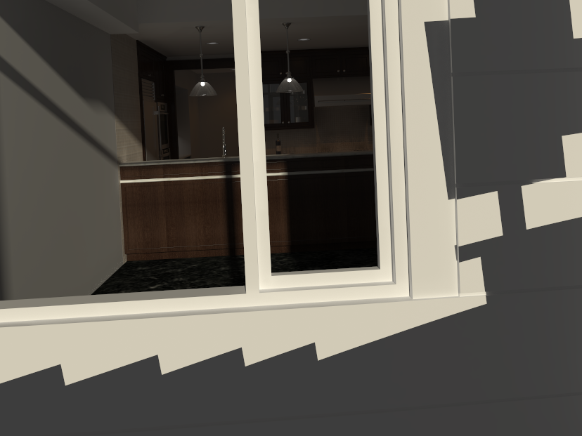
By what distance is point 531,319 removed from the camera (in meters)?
3.10

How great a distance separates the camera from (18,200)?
4167 millimetres

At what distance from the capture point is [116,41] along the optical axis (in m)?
6.73

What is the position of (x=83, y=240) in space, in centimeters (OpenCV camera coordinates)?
(-181, 19, 552)

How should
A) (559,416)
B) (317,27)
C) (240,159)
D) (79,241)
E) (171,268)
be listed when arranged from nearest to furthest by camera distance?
(240,159)
(559,416)
(79,241)
(171,268)
(317,27)

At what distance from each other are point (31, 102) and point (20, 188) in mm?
649

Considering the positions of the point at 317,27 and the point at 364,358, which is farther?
the point at 317,27

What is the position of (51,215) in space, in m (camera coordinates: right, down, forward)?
(-1.81, -0.03, 4.77)

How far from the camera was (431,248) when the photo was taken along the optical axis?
3.04 m

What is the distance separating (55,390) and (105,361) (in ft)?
0.86

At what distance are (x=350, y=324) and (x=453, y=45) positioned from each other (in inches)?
56.1

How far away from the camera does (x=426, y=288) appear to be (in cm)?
307

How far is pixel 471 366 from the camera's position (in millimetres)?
3119

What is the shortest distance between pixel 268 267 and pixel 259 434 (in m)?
0.78

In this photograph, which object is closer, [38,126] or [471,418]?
[471,418]

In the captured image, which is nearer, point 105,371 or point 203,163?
point 105,371

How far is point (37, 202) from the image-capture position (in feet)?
14.7

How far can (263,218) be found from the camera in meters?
3.09

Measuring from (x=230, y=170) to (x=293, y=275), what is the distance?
3840 millimetres

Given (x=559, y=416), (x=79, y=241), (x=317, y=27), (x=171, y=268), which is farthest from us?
(x=317, y=27)

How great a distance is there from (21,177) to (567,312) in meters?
3.44

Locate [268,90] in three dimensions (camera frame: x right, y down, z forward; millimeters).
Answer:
(-363, -2004, 9654)

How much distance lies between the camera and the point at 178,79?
35.1 feet
